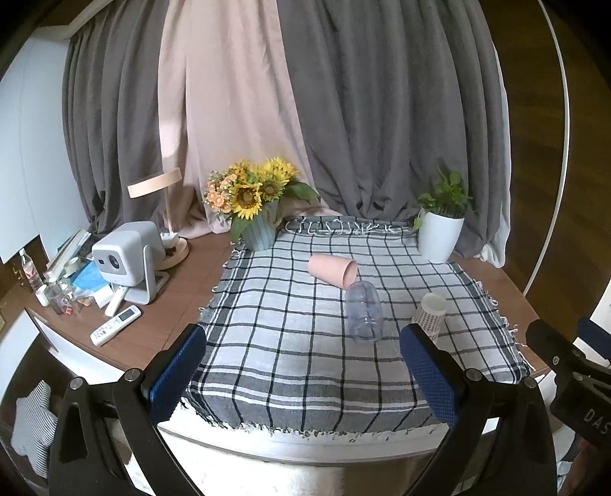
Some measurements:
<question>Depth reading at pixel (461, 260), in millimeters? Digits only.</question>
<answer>653</answer>
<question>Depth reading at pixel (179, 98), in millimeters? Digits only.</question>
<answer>571</answer>
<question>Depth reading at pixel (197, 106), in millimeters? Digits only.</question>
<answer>583</answer>
